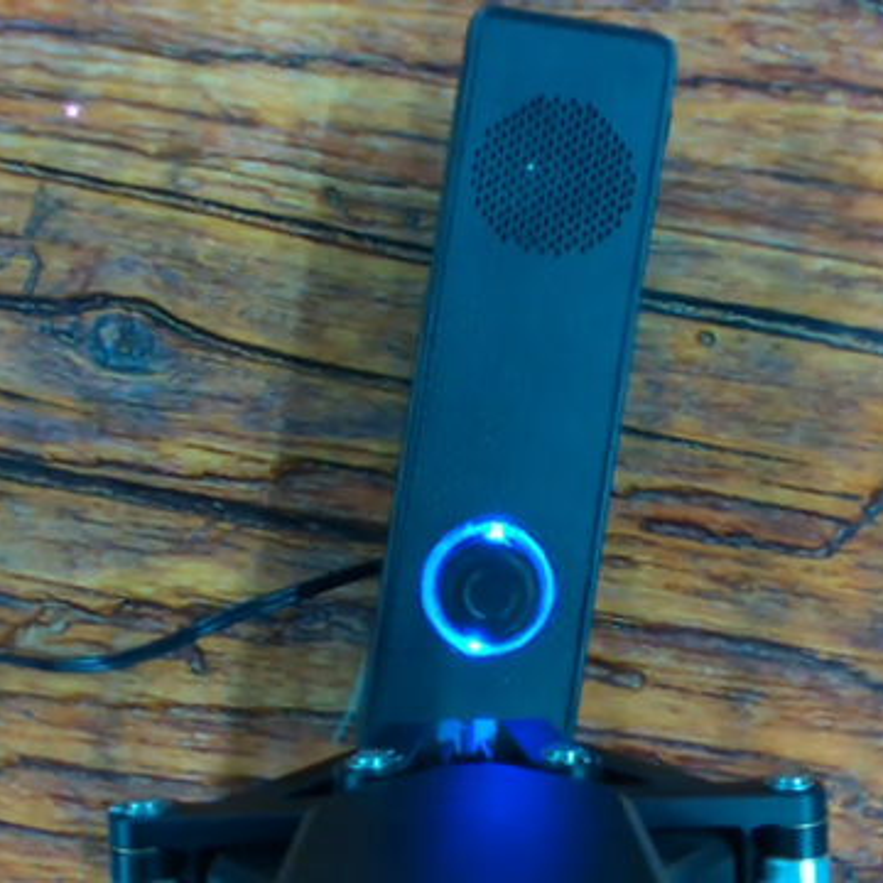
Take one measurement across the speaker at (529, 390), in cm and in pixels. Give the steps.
Real size ≈ 5.8 cm
Edge pixels: (415, 373), (621, 405)
Apparent size = sqrt((621 - 415)^2 + (405 - 373)^2) = 208 px
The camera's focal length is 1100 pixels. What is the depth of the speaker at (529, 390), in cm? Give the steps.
Distance from the camera = focal length * real size / apparent size = 1100 * 5.8 / 208 = 30.7 cm
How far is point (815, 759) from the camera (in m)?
0.355
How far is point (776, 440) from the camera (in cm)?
35.8
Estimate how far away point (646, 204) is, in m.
0.307
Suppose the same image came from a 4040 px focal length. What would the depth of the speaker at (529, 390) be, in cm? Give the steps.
Distance from the camera = focal length * real size / apparent size = 4040 * 5.8 / 208 = 112.7 cm
